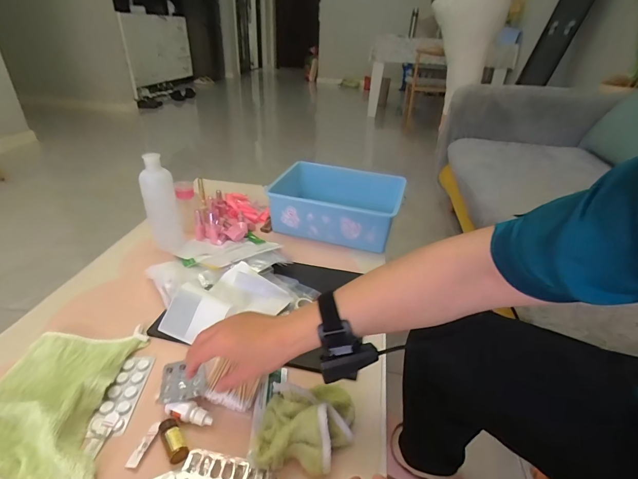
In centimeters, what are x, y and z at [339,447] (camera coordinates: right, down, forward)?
(2.4, 24.6, 41.2)

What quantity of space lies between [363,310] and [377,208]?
0.63 metres

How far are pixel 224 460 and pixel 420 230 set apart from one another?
1508mm

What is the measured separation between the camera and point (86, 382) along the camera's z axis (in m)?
0.45

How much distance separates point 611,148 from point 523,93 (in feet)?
1.31

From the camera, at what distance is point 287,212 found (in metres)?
0.82

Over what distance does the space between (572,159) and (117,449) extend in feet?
5.24

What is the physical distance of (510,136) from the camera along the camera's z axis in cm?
146.8

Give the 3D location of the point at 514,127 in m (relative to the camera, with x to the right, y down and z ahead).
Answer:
(0.806, -0.460, 1.435)

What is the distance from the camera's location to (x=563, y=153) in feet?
4.47

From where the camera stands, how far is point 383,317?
379 mm

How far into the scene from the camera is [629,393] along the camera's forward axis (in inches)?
14.78

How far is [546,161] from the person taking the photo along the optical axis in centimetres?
131.5

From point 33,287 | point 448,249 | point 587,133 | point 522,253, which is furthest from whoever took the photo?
point 587,133

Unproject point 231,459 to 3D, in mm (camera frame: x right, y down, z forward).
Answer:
(-100, 252, 400)

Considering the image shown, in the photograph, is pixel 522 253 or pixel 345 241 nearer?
pixel 522 253

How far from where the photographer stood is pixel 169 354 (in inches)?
21.10

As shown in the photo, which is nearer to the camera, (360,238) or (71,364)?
(71,364)

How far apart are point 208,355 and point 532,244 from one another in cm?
35.1

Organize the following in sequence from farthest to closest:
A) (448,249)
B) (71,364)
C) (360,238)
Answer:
1. (360,238)
2. (71,364)
3. (448,249)

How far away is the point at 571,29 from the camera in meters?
1.98

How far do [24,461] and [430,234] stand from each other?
163.4 centimetres
